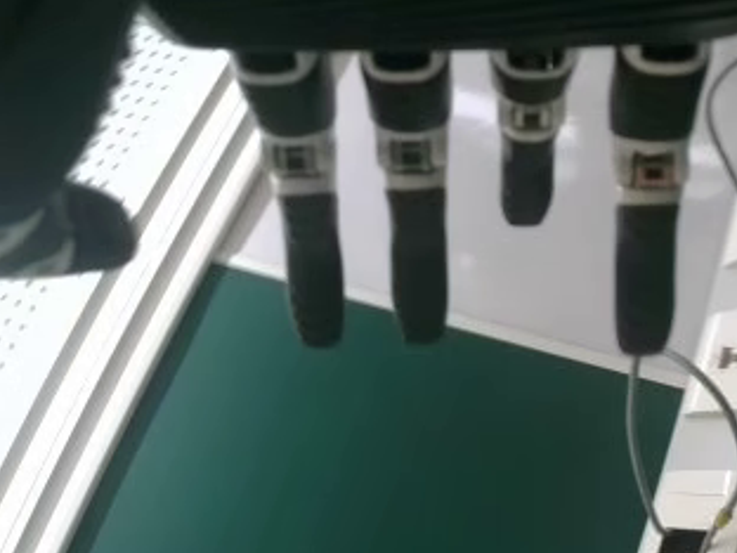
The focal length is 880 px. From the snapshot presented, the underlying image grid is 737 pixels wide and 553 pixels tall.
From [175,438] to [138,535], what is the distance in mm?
92

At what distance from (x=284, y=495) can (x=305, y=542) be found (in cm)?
4.5

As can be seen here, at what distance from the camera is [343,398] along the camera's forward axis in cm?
75.2

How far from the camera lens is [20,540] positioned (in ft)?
2.537

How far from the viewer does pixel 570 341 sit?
0.750 m

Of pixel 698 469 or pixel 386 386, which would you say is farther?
pixel 386 386

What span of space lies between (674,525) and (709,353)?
13.3 cm

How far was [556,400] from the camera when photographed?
0.706 m

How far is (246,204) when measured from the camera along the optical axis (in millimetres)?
850

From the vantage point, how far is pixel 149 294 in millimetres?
829

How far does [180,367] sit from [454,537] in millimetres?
298

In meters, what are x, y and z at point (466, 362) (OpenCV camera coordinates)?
(0.082, 0.074, 0.743)

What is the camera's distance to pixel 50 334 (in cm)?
85.5

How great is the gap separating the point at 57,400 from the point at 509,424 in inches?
16.75

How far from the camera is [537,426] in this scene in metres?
0.700

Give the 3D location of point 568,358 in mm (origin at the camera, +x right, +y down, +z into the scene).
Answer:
(167, 69, 728)

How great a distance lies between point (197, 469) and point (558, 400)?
0.319 meters

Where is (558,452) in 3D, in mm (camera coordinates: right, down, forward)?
(150, 142, 686)

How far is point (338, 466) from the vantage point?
2.387 ft
